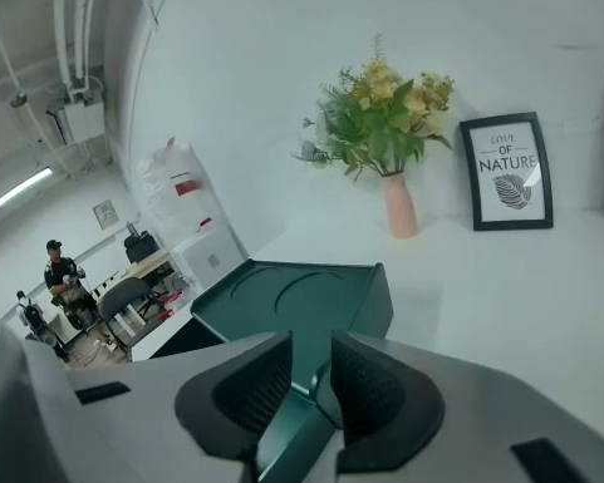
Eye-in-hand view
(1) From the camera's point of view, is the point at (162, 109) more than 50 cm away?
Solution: Yes
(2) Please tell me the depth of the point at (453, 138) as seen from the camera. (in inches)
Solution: ~10.8 in
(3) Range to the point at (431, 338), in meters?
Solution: ~0.165 m
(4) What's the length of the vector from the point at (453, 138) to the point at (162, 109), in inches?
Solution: ~56.1 in
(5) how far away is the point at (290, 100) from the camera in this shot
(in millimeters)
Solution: ~434 mm
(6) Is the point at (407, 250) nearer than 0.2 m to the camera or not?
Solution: No
